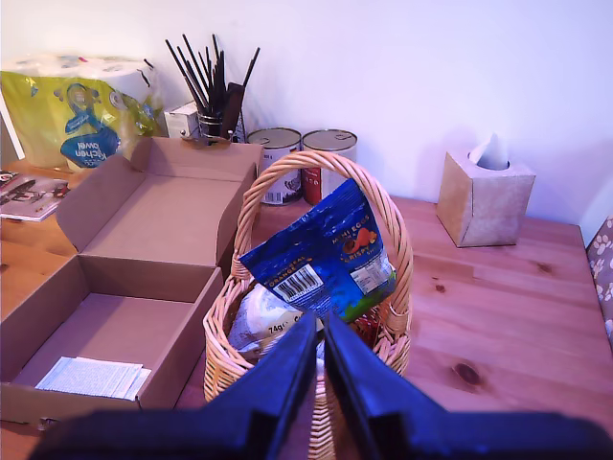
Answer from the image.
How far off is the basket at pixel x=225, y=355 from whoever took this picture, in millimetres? Around 348 millimetres.
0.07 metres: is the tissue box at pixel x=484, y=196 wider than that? Yep.
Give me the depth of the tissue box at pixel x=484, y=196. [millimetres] Around 638 millimetres.
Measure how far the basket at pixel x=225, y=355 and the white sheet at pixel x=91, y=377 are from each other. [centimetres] Around 23 centimetres.
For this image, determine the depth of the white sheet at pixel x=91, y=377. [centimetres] Around 48 centimetres.
